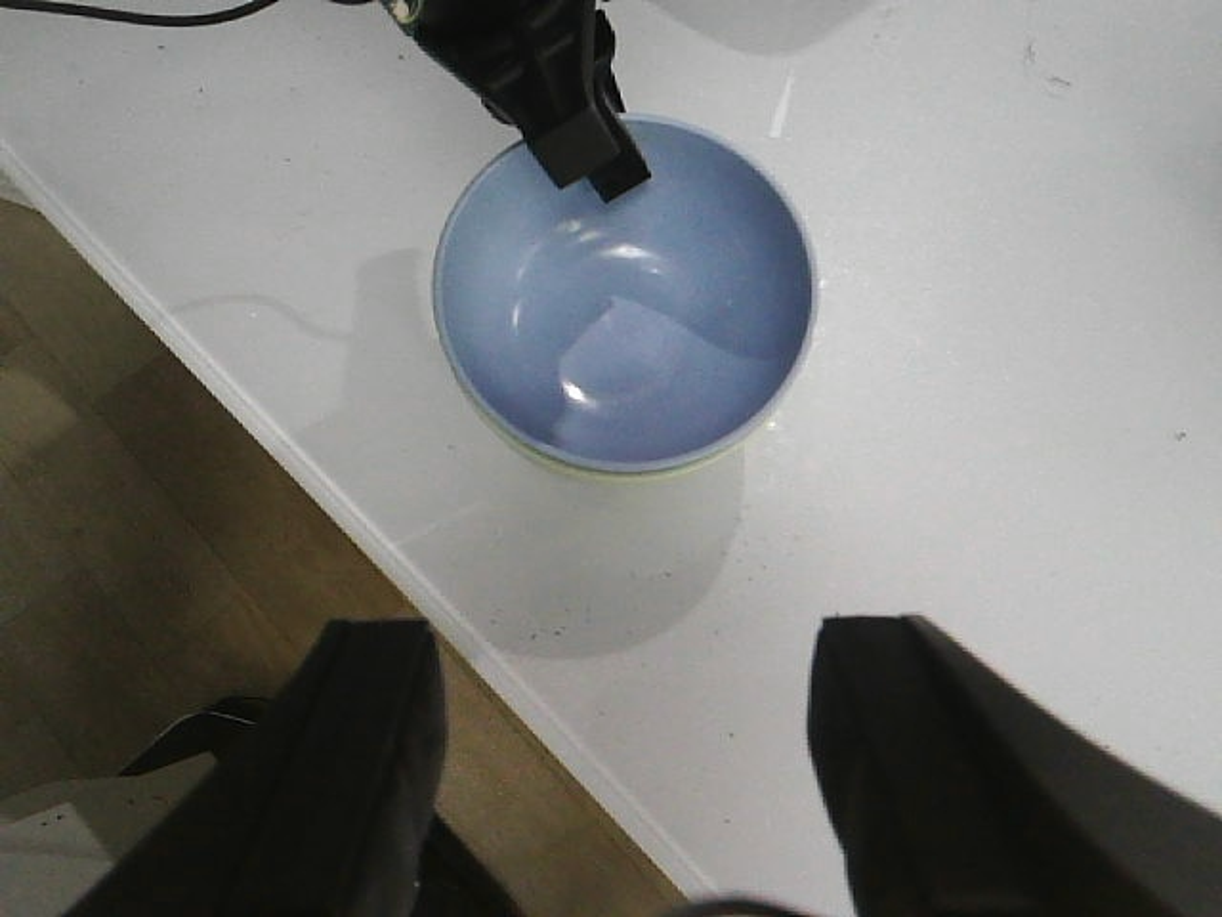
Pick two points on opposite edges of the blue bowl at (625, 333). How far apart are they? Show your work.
Real span ≈ 13.4 cm
Opposite edges: (444, 342), (810, 256)
Span in pixels = √((810 − 444)² + (342 − 256)²) = 376 px
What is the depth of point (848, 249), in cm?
43.3
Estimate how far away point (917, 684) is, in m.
0.098
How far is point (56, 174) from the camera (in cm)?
44.4
